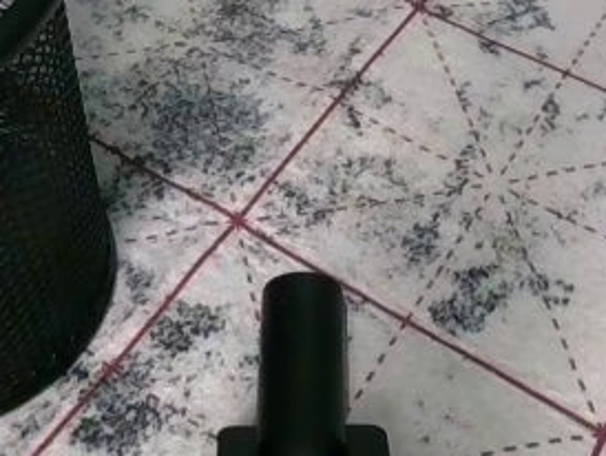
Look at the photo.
Can you tell how far point 36,342 is from the camera?
A. 1.042 meters B. 0.183 meters C. 0.327 meters D. 0.584 meters
Answer: B. 0.183 meters
Can you tell how far point 319,277 is from the camera?
A. 0.100 meters B. 0.031 meters C. 0.179 meters D. 0.056 meters
Answer: C. 0.179 meters
Can you tell how far point 483,437 is from the camera?
A. 0.193 meters B. 0.106 meters
Answer: A. 0.193 meters
Can you tell how far point 523,375 is from the camera?
A. 0.202 meters B. 0.064 meters C. 0.114 meters
Answer: A. 0.202 meters
Can you tell how far point 193,372 is from the camera?
A. 0.339 meters B. 0.116 meters C. 0.198 meters
Answer: C. 0.198 meters
Can you tell how far point 496,229 is from the camera?
A. 0.129 meters B. 0.226 meters
Answer: B. 0.226 meters
How far does the camera sit from point 127,69?
A. 0.440 meters B. 0.254 meters
Answer: B. 0.254 meters
